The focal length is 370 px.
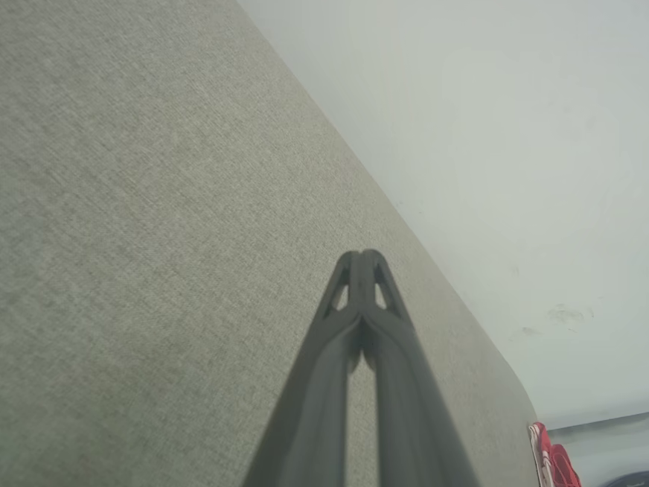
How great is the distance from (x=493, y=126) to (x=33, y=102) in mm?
589

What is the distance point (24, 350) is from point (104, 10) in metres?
0.19

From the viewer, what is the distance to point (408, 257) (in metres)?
0.41

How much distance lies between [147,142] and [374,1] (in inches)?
17.90

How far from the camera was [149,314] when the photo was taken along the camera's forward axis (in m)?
0.17

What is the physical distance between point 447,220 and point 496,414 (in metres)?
0.38

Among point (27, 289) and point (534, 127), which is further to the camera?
point (534, 127)

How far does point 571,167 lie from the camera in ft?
1.90

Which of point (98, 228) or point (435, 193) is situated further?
point (435, 193)

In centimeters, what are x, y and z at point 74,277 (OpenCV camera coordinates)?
(-9.9, 1.3, 15.7)

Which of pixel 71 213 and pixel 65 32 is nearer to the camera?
pixel 71 213

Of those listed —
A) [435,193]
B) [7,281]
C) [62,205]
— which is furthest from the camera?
[435,193]

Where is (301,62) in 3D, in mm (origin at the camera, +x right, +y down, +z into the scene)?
(-37, -290, 582)

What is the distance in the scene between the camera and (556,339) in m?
0.84

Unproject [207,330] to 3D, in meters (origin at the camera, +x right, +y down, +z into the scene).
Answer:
(-0.057, 0.043, 0.190)

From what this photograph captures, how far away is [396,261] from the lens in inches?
14.67

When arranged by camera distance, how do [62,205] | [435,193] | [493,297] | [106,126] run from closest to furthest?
1. [62,205]
2. [106,126]
3. [435,193]
4. [493,297]

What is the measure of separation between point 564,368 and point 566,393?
125 mm

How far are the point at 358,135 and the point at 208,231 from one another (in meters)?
0.48

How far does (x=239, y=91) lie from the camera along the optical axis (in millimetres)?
287

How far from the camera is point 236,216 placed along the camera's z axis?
0.760 feet

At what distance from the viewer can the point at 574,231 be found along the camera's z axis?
0.65m

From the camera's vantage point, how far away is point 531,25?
475mm
